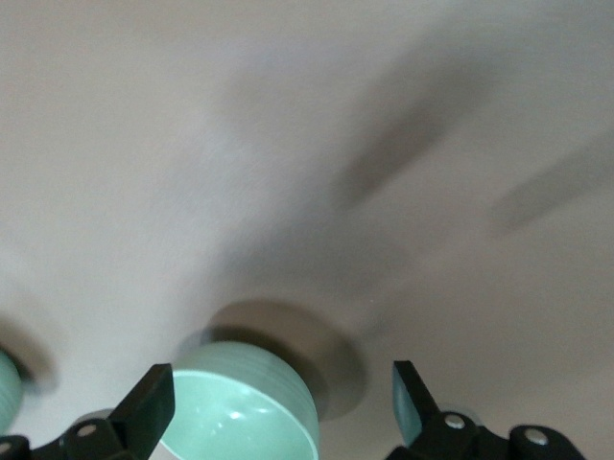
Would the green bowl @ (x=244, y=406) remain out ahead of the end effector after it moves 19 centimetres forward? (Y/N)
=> N
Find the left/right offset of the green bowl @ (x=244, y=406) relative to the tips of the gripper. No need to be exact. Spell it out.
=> Left by four centimetres
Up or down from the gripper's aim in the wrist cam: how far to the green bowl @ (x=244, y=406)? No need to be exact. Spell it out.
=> Down by ten centimetres
